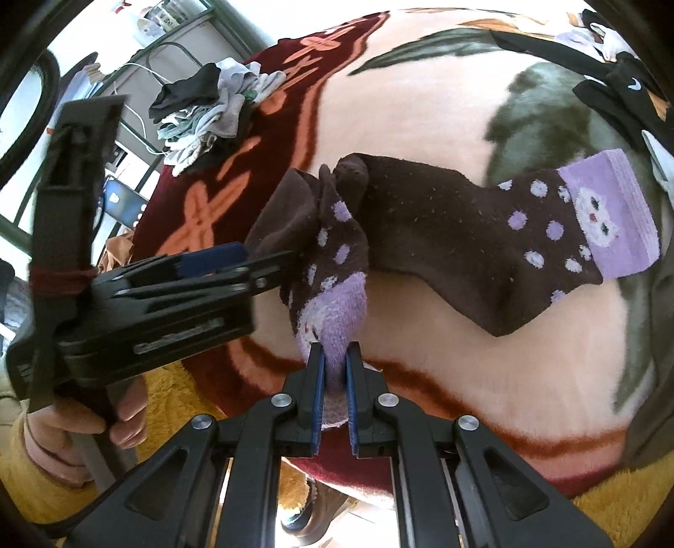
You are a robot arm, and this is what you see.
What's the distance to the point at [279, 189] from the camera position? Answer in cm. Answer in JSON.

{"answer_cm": 19.0}

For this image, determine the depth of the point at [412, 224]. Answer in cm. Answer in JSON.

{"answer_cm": 15.7}

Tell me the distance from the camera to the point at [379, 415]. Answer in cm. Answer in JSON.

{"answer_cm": 7.4}

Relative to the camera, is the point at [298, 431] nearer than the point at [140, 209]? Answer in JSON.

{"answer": true}

